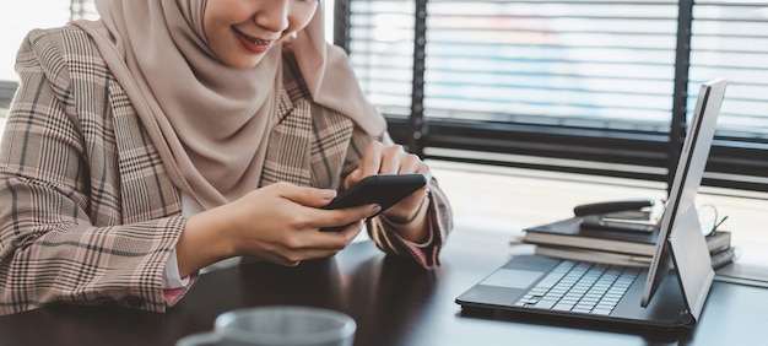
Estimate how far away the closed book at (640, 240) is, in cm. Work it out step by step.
Opposite edges: (531, 227), (725, 248)
True size ~ 33.3 cm
Size in pixels = sqrt((725 - 531)**2 + (248 - 227)**2) = 195 px
Focal length ~ 980 px
Distance = focal length * true size / size in pixels = 980 * 33.3 / 195 = 167.4 cm
